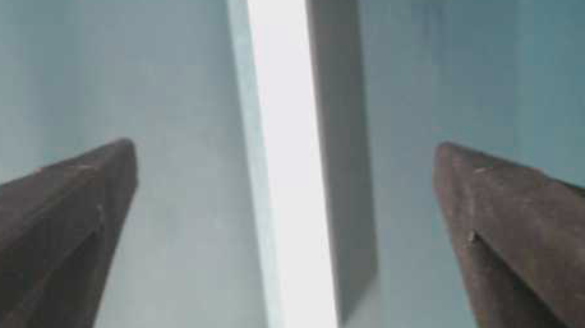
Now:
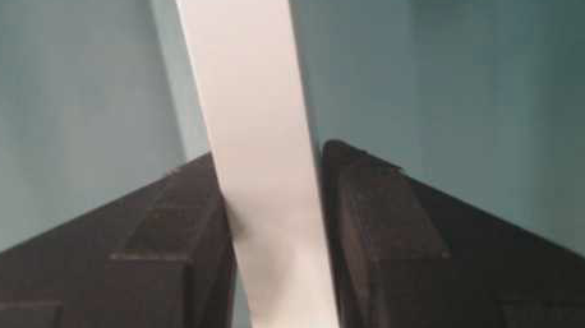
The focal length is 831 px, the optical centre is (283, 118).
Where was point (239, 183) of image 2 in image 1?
moved
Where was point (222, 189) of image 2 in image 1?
moved
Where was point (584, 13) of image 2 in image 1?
out of view
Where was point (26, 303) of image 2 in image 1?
on the gripper
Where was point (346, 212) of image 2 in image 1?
on the gripper
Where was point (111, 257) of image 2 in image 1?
on the gripper
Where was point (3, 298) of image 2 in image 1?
on the gripper
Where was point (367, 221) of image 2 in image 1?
on the gripper
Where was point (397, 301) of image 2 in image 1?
on the gripper
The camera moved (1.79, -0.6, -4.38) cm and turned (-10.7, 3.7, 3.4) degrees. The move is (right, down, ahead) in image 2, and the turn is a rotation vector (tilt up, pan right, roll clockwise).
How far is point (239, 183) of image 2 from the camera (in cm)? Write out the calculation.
Same point in image 1: it moved, so can't triangulate
Estimated depth ≈ 11.7 cm
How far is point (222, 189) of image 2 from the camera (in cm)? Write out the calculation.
Same point in image 1: it moved, so can't triangulate
Estimated depth ≈ 11.8 cm
